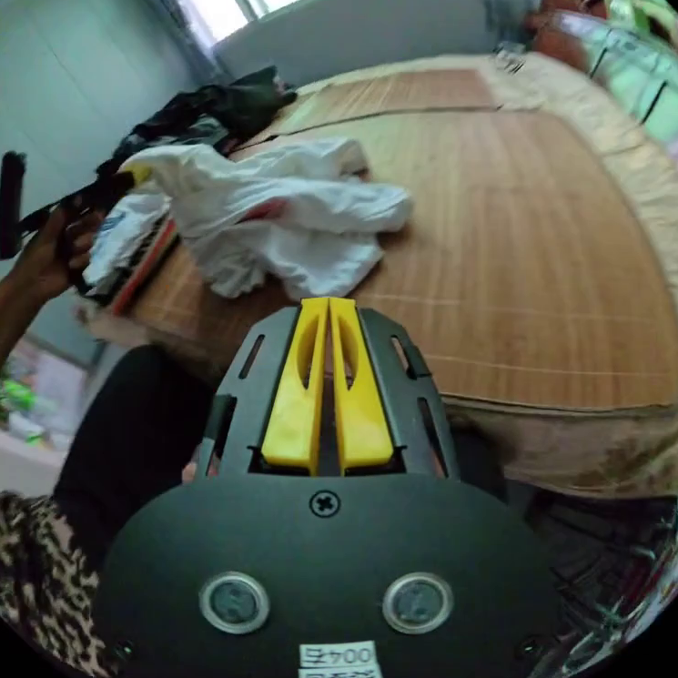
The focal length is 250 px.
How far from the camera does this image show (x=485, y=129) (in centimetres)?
41.8

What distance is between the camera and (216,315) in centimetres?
41.1

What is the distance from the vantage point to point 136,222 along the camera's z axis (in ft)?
1.704

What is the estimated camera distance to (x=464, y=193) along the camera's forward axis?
1.171 ft

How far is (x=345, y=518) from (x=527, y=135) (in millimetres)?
742

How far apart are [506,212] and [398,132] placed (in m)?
0.402

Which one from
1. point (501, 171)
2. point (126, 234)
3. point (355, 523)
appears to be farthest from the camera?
point (126, 234)

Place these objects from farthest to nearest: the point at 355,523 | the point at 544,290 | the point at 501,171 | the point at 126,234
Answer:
the point at 126,234 → the point at 501,171 → the point at 544,290 → the point at 355,523

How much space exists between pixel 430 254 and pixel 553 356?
8.10 inches

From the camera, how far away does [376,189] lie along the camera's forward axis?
0.386m

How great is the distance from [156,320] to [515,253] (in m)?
0.683

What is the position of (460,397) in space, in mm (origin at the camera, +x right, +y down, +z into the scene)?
(123, 61, 240)

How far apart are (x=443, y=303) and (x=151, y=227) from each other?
0.730 meters

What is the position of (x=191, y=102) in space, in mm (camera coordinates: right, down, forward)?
(-683, -1071, 717)

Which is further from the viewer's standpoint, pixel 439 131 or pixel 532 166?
pixel 439 131

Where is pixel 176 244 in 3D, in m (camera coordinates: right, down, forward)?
(-0.478, -0.268, 0.616)

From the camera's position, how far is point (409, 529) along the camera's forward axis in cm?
4.5

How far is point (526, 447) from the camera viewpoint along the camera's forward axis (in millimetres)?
224

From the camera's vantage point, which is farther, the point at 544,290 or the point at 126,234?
the point at 126,234

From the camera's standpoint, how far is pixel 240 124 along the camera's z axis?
810 mm

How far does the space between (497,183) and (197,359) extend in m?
0.627

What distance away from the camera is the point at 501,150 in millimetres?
374
